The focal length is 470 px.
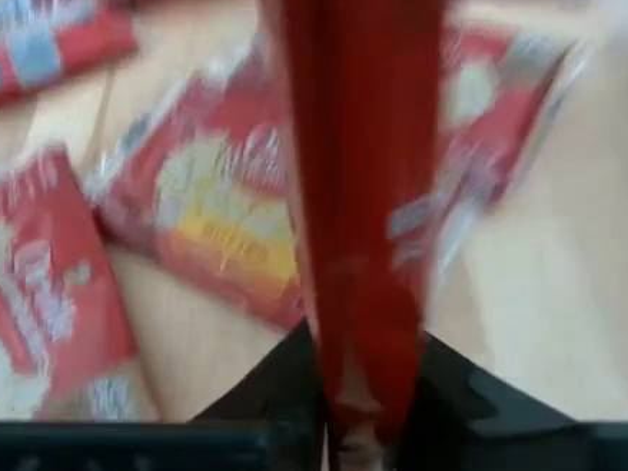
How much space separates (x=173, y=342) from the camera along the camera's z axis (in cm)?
19.6

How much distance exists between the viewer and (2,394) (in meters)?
0.18

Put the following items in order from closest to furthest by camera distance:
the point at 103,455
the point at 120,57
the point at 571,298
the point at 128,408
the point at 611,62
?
the point at 103,455 → the point at 128,408 → the point at 571,298 → the point at 611,62 → the point at 120,57

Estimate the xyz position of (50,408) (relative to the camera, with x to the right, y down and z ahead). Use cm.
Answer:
(-10.0, 6.6, 17.1)

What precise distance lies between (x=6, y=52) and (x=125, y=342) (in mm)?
217

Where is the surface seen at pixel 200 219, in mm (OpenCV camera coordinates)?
(-52, -7, 211)

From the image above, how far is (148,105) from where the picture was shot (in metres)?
0.27

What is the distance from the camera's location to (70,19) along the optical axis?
292 mm

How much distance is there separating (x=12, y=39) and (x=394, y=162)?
33.0 cm

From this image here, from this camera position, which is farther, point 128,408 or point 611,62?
point 611,62

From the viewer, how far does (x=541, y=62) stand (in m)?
0.24

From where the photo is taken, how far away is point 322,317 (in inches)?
2.40

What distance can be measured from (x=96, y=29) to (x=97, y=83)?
1.44 inches

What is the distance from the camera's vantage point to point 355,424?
7.1 centimetres

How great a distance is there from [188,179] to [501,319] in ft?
0.51

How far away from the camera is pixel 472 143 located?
0.719 ft

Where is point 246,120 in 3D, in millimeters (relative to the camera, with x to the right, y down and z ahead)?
(-35, -59, 238)

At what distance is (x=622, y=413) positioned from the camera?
0.17m

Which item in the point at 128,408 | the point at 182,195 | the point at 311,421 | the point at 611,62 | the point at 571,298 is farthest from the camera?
the point at 611,62

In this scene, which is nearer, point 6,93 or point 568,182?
point 568,182

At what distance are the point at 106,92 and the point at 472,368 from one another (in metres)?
0.28

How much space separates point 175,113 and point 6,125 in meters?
0.11

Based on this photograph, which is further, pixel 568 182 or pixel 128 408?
pixel 568 182
